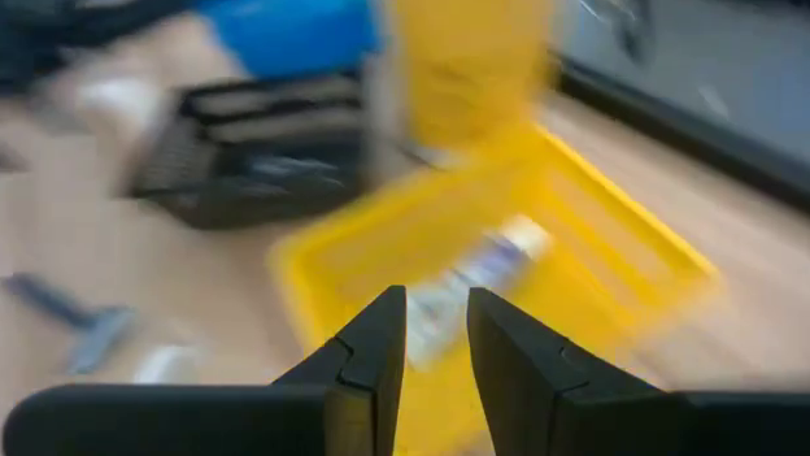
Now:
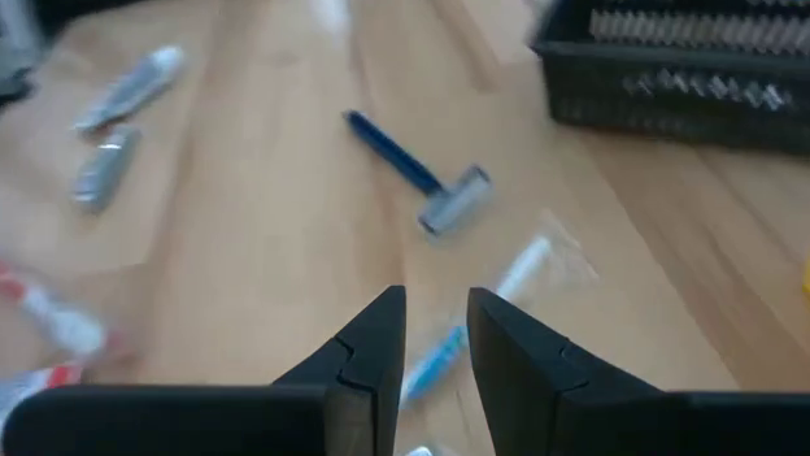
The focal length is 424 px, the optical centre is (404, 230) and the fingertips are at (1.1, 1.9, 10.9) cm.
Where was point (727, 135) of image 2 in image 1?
[307, 206]
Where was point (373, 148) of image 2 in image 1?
[20, 299]
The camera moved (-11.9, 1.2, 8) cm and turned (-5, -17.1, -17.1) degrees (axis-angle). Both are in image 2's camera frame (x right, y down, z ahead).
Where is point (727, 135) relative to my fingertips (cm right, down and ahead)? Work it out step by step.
Match in image 1: (307, 206)
Lens distortion: small
Without the rotation = (307, 206) rotated by (5, 17.1, 17.1) degrees = (450, 161)
Parallax in x = 450 - 727 = -277 px
Pixels from centre = 450 - 404 = 46 px
Depth = (focal length * move right - pixels from centre * move ahead) / parallax = (424 * (-11.9) - 46 * 8) / (-277) = (-5045.6 - 368) / (-277) = -5413.6 / (-277) = 19.5 cm
Right of the camera ≈ 15.1 cm
Down from the camera ≈ -4.4 cm
Offset = (right, down, depth) - fingertips = (15.1, -4.4, 19.5) - (1.1, 1.9, 10.9) = (14.0, -6.3, 8.6) cm
Would the fingertips close on that exact spot? no
